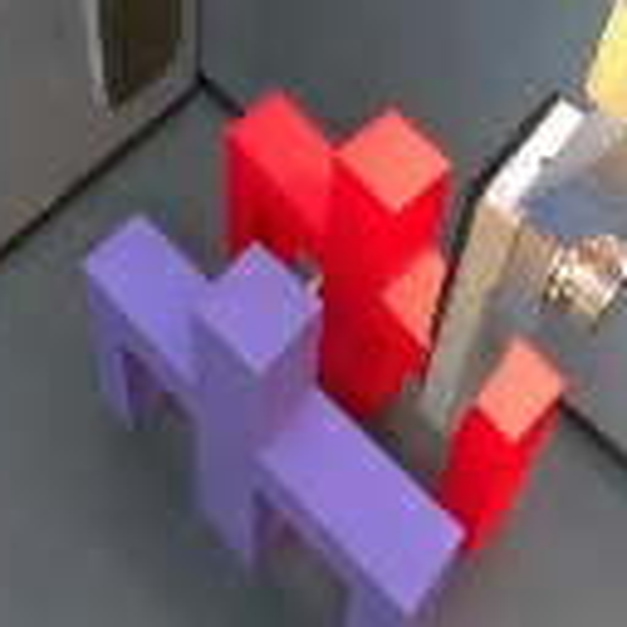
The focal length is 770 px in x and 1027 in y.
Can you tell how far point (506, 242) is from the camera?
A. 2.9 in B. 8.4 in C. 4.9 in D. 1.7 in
C. 4.9 in
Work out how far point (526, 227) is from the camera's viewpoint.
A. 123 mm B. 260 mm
A. 123 mm
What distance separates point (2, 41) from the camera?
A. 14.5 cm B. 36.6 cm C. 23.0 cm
B. 36.6 cm
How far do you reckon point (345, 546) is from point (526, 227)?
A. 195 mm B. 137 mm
B. 137 mm
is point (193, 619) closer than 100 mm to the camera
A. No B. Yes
A. No
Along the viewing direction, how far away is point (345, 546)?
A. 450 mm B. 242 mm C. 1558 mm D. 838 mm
B. 242 mm
